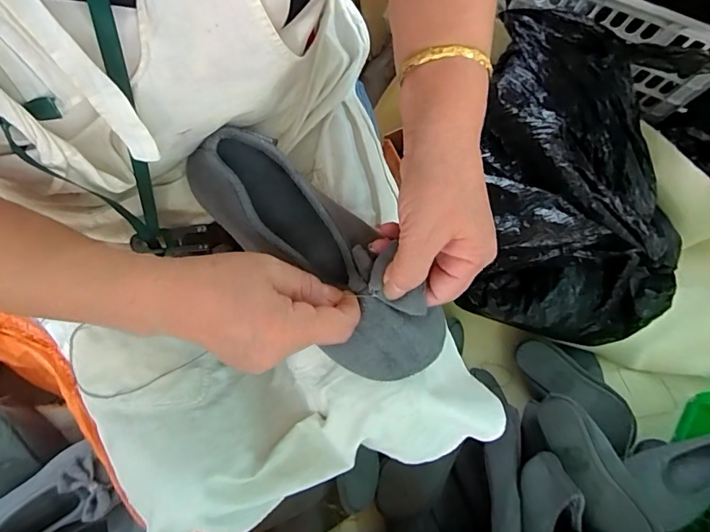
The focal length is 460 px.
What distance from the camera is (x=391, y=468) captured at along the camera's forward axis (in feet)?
2.39

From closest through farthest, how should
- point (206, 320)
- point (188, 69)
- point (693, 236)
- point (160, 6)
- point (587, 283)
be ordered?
point (160, 6), point (188, 69), point (206, 320), point (587, 283), point (693, 236)

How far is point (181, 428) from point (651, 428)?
858mm

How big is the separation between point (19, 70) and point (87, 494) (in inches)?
20.32

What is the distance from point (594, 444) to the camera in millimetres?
662

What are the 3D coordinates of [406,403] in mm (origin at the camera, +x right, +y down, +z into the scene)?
(39, 105, 352)

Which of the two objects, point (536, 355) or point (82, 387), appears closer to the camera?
point (82, 387)

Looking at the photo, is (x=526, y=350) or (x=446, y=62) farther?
(x=526, y=350)

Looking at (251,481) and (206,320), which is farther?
(251,481)

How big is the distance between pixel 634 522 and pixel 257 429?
55.2cm

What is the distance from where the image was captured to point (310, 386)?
0.39 m

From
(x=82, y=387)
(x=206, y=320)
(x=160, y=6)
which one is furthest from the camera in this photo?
(x=82, y=387)

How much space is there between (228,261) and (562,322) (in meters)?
0.59

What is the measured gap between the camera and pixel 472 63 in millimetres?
284

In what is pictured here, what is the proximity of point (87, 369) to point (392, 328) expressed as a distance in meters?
0.26

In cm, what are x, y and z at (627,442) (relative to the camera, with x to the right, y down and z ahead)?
(41.8, 27.2, 73.1)

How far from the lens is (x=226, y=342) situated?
0.907 feet

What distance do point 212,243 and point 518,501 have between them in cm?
55.7

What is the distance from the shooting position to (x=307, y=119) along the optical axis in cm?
40.8

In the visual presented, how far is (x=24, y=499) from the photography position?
52.8 cm

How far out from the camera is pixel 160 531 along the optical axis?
0.36m

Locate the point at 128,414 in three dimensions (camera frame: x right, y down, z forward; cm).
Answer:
(-18.5, 12.1, 36.4)

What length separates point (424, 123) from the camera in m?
0.29
